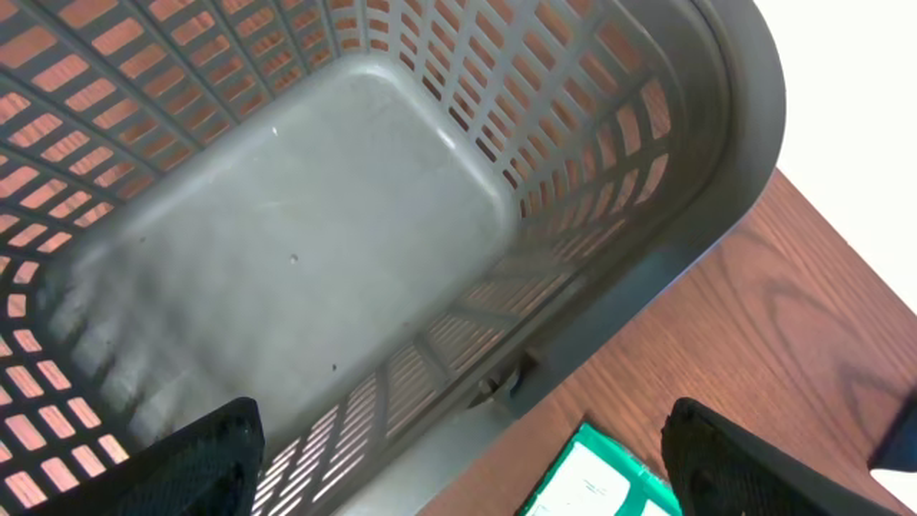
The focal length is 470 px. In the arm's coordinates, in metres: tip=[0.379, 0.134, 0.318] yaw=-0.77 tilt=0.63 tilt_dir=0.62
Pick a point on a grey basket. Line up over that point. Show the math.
Grey basket: pixel (323, 258)
Going straight down, the gripper lands at: (412, 356)
Error right in the image ≈ -0.079 m
Error up in the image ≈ 0.081 m
Image right, in the arm's axes = (cos(yaw), sin(yaw)) = (cos(-0.77), sin(-0.77)) = (0.718, -0.696)
Image up, in the arm's axes = (-sin(yaw), cos(yaw)) = (0.696, 0.718)
Move = error right × image right + error up × image up = -0.079 × (0.718, -0.696) + 0.081 × (0.696, 0.718) = (0.000, 0.113) m
Goal = tip + move = (0.379, 0.134) + (0.000, 0.113) = (0.379, 0.247) m
Distance to move = √(0.000² + 0.113²) = 0.113 m
Already lined up (within 0.02 m)? 0.113 ≥ 0.02, so no
